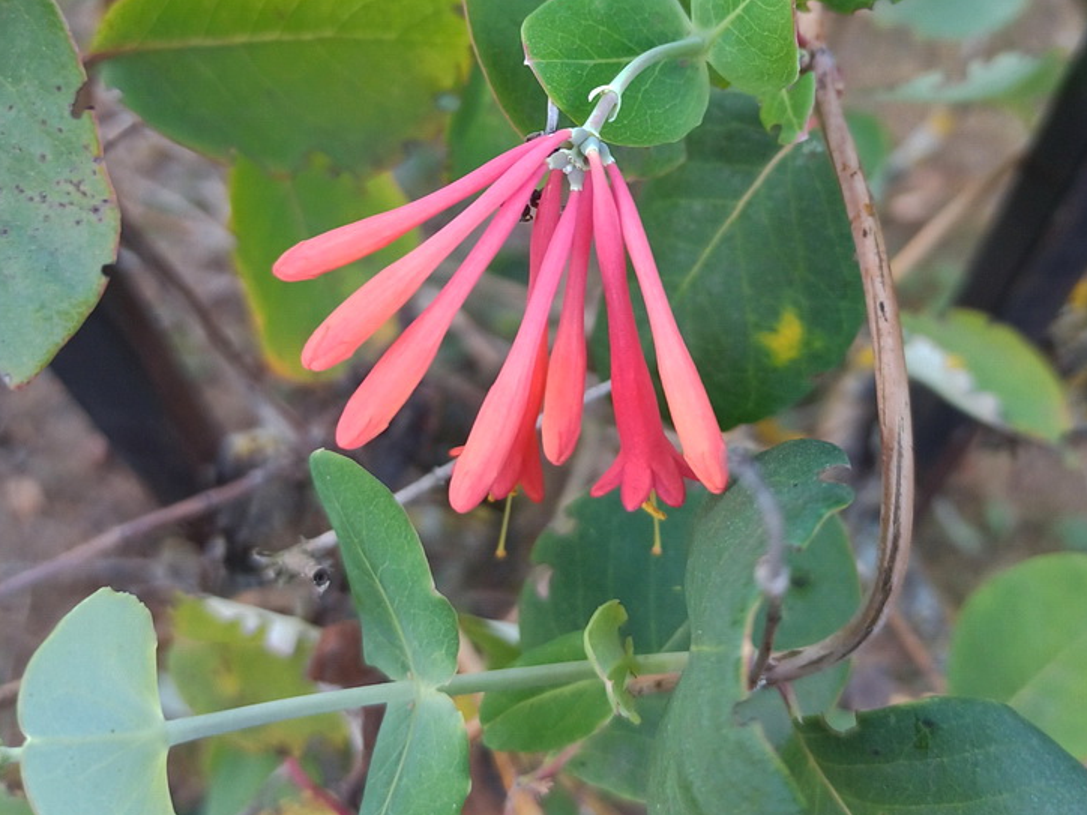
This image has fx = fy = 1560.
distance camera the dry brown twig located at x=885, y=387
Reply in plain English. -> Around 196 mm.
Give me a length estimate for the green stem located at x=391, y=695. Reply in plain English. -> Around 88 mm long.
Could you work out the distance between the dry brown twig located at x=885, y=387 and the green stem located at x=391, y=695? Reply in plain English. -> They're about 76 mm apart.
